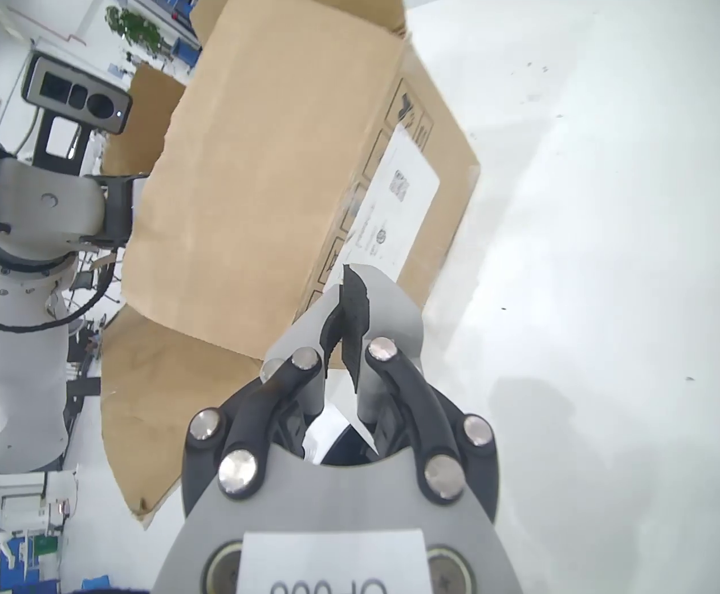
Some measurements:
### Estimate the distance between the camera and the point at (294, 48). I need it in inches.
5.8

### Depth to the point at (533, 207), please. I need it in inches.
9.7

### More than 94 inches between the camera and the point at (173, 52)? Answer yes or no.
Yes.

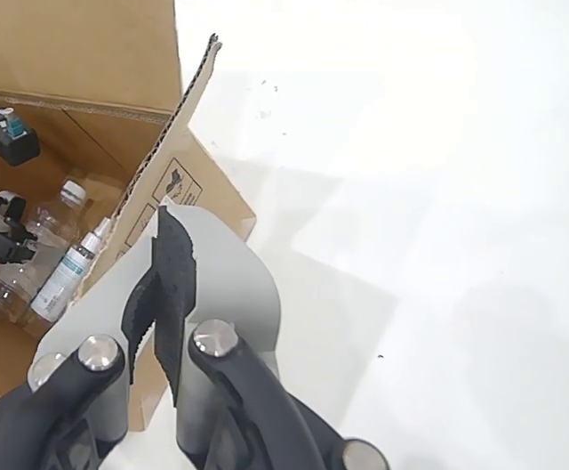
### Estimate the distance between the camera and the point at (284, 377). I need it in inches.
14.4

### Depth to the point at (404, 369), please. I need it in inches.
13.7

### More than 10 inches between the camera and the point at (231, 151)? Answer yes or no.
Yes.

